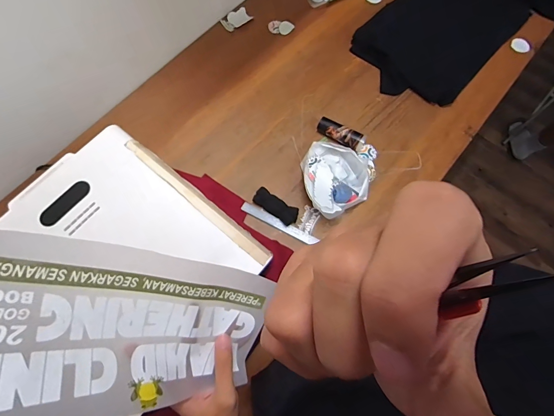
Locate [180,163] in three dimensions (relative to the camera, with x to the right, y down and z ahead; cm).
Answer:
(-27.6, -12.9, 91.7)

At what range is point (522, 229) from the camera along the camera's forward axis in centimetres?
172.3

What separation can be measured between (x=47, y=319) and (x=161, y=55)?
3.305 feet

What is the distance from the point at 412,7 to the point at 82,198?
123.8 cm

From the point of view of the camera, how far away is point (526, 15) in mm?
1121

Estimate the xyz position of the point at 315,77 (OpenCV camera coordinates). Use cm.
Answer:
(12.3, -41.7, 102.6)

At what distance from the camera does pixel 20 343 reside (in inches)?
8.88

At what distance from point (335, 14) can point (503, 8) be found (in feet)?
1.894

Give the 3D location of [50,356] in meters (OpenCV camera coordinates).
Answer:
(-0.169, 0.110, 0.238)

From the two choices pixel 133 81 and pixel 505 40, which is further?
pixel 505 40

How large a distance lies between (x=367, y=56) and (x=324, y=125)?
32.0cm

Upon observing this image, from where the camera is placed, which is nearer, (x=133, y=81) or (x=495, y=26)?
(x=133, y=81)

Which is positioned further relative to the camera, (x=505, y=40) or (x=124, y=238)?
(x=505, y=40)

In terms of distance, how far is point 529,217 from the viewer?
1.735 meters

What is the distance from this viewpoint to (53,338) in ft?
0.800

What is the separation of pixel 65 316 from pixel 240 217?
2.007ft

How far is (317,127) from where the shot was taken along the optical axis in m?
0.947

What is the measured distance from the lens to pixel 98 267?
0.281 meters

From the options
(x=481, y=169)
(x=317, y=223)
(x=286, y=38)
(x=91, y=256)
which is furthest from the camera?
(x=481, y=169)

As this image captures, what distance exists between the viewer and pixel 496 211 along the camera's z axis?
1.698 m

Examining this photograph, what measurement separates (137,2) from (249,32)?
0.361 metres

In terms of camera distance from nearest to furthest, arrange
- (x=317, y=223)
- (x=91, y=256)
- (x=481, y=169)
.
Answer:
(x=91, y=256), (x=317, y=223), (x=481, y=169)

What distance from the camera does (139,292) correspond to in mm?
306
